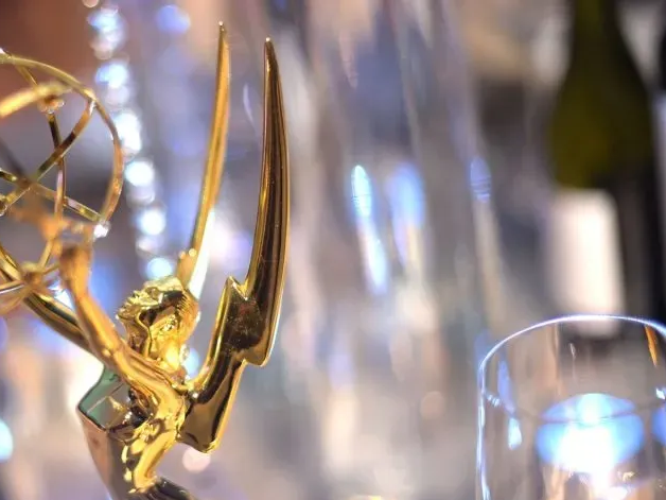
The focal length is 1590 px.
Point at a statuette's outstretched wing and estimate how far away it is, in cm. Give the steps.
Position in the image: (255, 292)
Edges: (212, 448), (270, 44)
Size in the image = √((270 − 212)² + (448 − 44)²) = 408 px
Actual size ≈ 15.5 cm
Depth = focal length × actual size / size in the image = 1590 × 15.5 / 408 = 60.4 cm
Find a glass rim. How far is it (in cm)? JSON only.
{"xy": [581, 319], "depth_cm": 65.6}
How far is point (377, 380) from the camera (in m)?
0.89
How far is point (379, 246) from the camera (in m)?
0.87
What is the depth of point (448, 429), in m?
0.89
